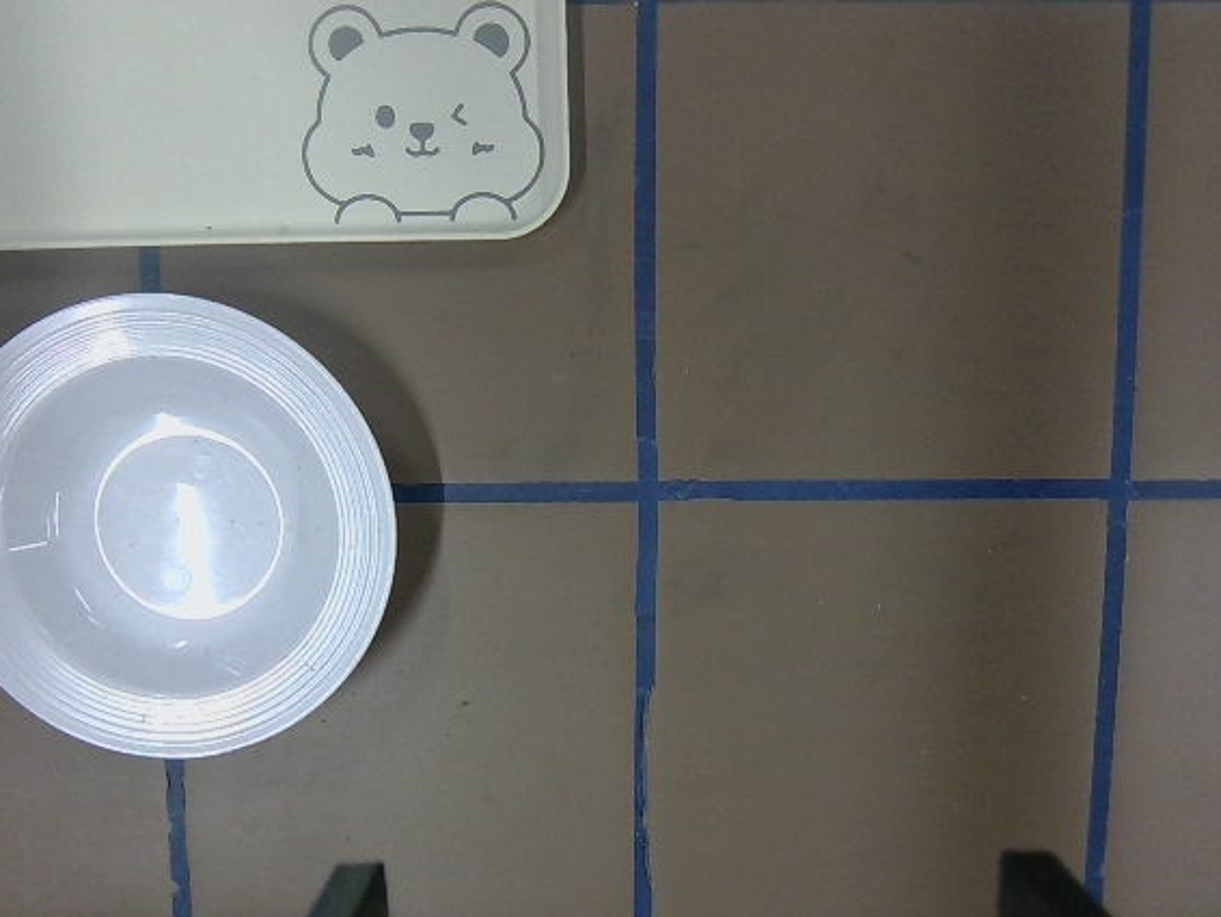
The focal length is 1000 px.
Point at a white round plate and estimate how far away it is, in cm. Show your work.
Location: (165, 527)
Edges: (161, 294), (161, 756)
Apparent size = 756 − 294 = 462 px
Physical size ≈ 22.1 cm
Distance = focal length × physical size ÷ apparent size = 1000 × 22.1 ÷ 462 = 47.8 cm
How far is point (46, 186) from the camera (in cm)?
47.9
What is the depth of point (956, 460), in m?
0.498
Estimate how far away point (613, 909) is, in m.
0.526
